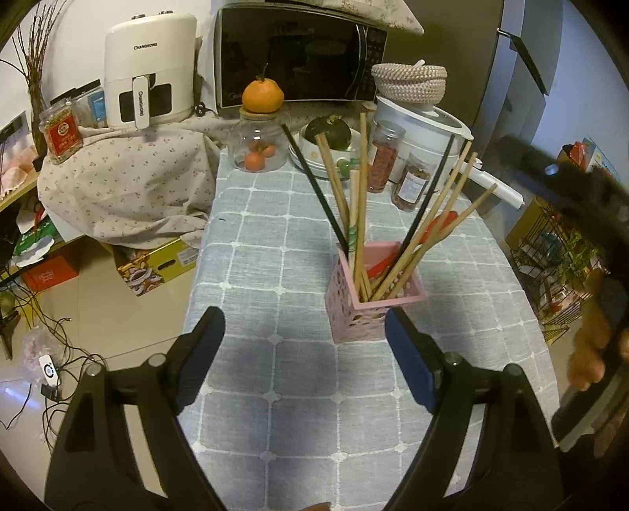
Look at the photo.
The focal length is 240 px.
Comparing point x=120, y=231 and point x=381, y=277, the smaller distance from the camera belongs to point x=381, y=277.
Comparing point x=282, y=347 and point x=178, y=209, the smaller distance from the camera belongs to point x=282, y=347.
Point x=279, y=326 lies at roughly 28 cm from the camera.
